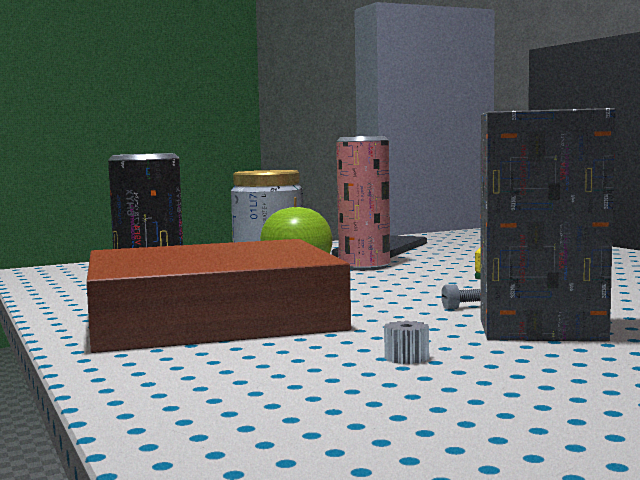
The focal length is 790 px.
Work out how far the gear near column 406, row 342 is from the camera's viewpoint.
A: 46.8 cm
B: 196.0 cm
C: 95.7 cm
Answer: A: 46.8 cm
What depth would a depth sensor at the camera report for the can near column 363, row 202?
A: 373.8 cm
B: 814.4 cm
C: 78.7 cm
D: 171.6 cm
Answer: C: 78.7 cm
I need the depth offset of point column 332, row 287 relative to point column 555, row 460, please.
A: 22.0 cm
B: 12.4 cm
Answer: A: 22.0 cm
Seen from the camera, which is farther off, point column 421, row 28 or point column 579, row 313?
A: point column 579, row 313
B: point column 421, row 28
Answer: B: point column 421, row 28
